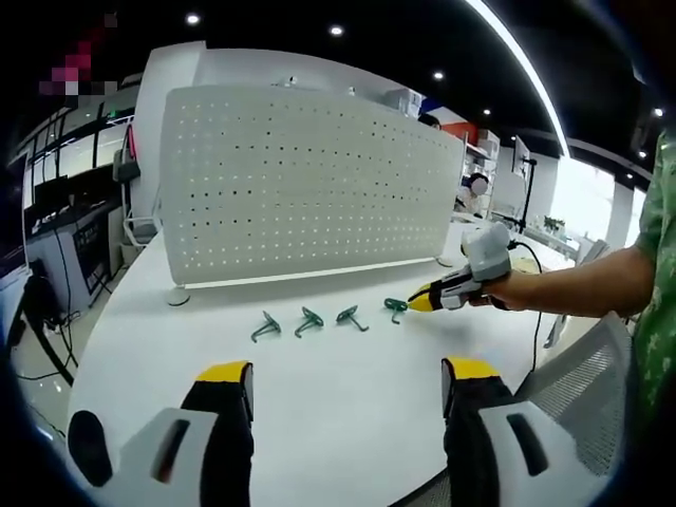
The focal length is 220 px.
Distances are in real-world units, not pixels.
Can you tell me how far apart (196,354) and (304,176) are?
0.338 metres

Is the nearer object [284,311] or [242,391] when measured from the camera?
[242,391]

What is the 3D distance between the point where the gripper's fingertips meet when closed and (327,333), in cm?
20.5

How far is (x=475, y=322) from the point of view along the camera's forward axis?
367mm

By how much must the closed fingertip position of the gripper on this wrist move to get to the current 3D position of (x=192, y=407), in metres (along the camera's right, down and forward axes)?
(-0.056, 0.007, -0.067)

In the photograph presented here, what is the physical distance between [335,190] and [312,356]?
29.9cm

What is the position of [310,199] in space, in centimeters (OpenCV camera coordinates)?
(-6.3, -11.1, 40.3)

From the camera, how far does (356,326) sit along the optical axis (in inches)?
13.35

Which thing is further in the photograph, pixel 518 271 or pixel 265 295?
pixel 265 295

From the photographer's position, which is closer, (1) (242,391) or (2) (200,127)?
(1) (242,391)

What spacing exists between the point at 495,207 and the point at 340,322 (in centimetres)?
438.5

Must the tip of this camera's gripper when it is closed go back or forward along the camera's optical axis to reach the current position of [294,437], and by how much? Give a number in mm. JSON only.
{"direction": "forward", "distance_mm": 39}

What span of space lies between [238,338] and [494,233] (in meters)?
0.380

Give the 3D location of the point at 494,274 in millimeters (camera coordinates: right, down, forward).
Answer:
(214, 22, 264)

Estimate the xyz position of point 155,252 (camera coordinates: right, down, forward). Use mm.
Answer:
(-528, -16, 462)

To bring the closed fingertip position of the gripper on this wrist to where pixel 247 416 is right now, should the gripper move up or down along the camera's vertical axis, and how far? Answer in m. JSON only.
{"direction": "down", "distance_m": 0.017}

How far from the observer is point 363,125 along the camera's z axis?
38.3 cm

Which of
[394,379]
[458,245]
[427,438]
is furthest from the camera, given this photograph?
[458,245]

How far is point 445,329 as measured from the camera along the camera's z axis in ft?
1.138

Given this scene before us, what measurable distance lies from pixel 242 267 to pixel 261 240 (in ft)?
0.218

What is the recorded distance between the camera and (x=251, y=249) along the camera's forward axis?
15.44 inches

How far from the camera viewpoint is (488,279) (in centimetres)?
27.3

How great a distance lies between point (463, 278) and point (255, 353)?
33.1cm

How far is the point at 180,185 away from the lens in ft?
0.928

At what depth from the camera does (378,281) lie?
48.6cm

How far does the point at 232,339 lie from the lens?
273 mm

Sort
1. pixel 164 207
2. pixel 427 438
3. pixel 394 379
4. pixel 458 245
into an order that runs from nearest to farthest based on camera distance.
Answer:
pixel 427 438 < pixel 394 379 < pixel 164 207 < pixel 458 245
